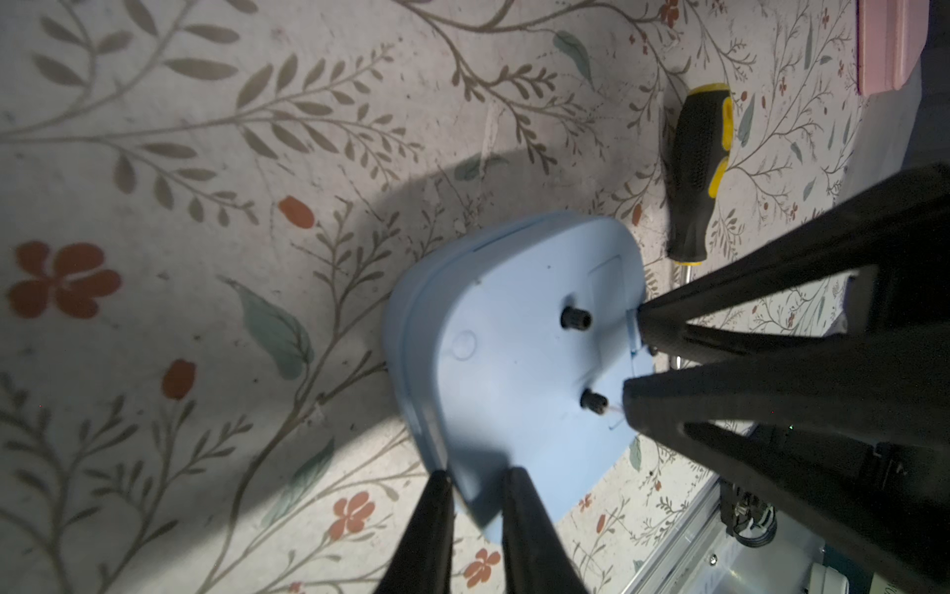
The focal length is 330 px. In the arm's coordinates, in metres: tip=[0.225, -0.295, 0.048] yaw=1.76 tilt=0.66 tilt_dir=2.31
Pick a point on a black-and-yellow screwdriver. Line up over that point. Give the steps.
Black-and-yellow screwdriver: at (704, 126)
Going straight down, the gripper lands at: (473, 485)
Error right in the image ≈ 0.137 m
Error up in the image ≈ 0.115 m
Image right, in the arm's axes = (cos(yaw), sin(yaw)) = (cos(1.76), sin(1.76)) = (-0.188, 0.982)
Image up, in the arm's axes = (-sin(yaw), cos(yaw)) = (-0.982, -0.188)
Move = error right × image right + error up × image up = 0.137 × (-0.188, 0.982) + 0.115 × (-0.982, -0.188) = (-0.139, 0.113) m
Goal = tip + move = (0.225, -0.295) + (-0.139, 0.113) = (0.086, -0.182) m
Distance to move = √((-0.139)² + 0.113²) = 0.179 m
Already lined up (within 0.02 m)? 0.179 ≥ 0.02, so no
